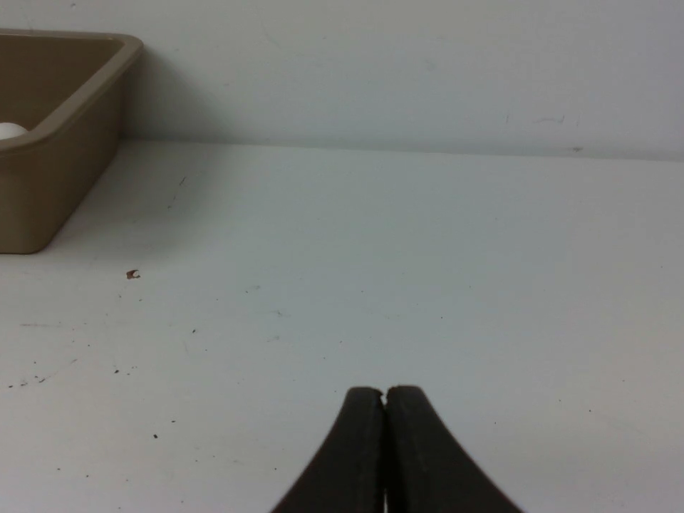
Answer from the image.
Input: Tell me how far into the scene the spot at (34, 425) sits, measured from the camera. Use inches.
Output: 12.4 in
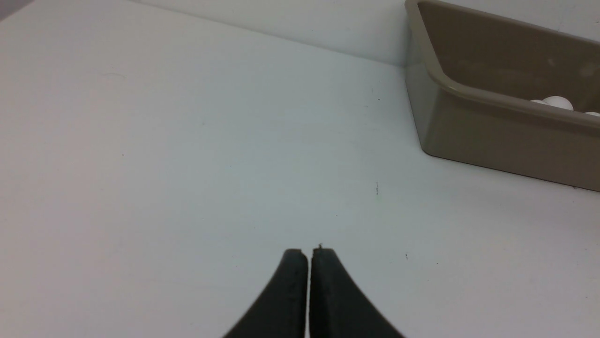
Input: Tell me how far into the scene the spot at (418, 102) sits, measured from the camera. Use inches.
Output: 17.7 in
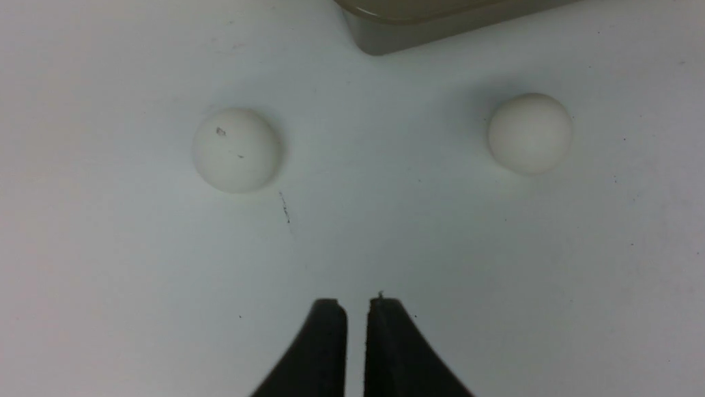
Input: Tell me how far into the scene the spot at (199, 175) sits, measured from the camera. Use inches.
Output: 12.0 in
